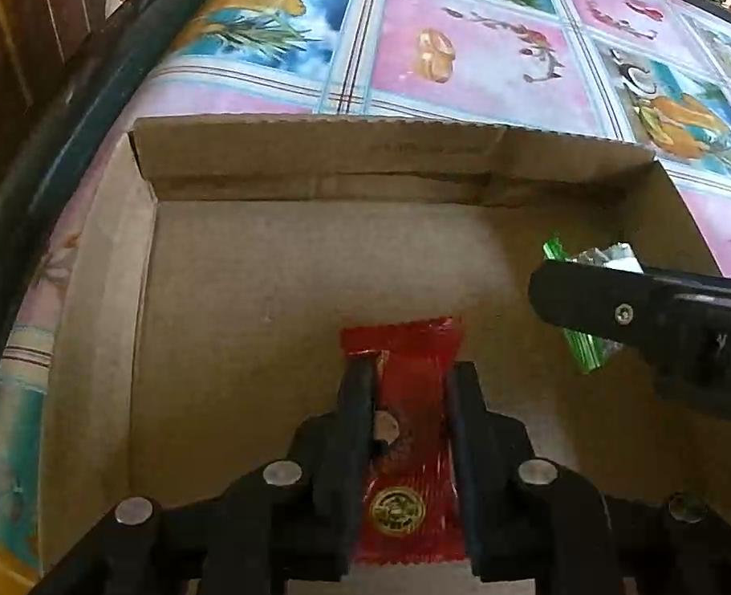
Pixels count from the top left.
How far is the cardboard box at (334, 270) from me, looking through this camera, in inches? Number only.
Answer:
6.5
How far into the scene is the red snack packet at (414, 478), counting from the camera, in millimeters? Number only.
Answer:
109
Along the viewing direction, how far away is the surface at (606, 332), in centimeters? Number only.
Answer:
11.2
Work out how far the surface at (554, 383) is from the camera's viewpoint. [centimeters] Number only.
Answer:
15.3
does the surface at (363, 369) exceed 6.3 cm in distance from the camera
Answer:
yes
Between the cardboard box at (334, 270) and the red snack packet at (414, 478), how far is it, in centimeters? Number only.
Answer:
7.8
